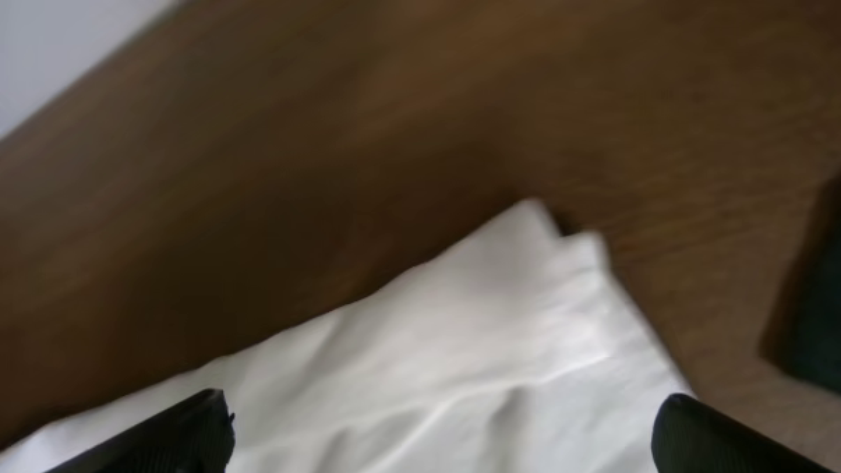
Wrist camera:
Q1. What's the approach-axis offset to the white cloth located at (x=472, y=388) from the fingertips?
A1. Still 0.092 m.

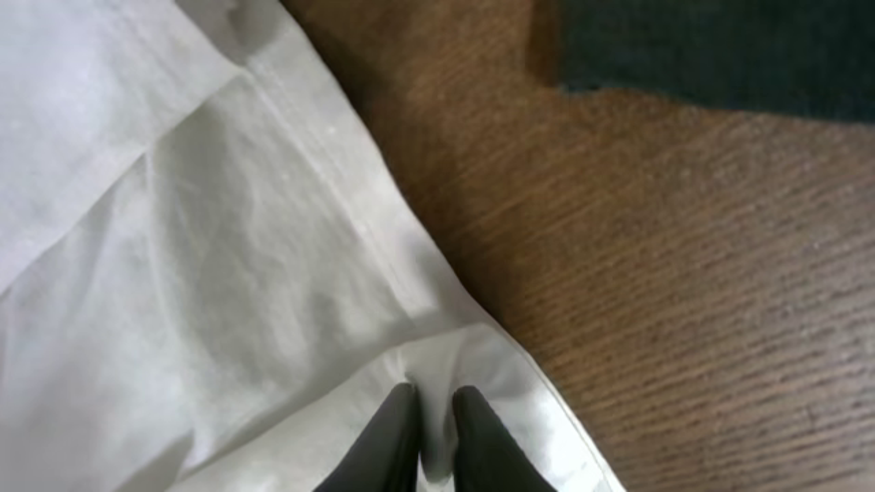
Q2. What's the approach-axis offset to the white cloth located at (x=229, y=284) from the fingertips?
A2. Still 0.043 m.

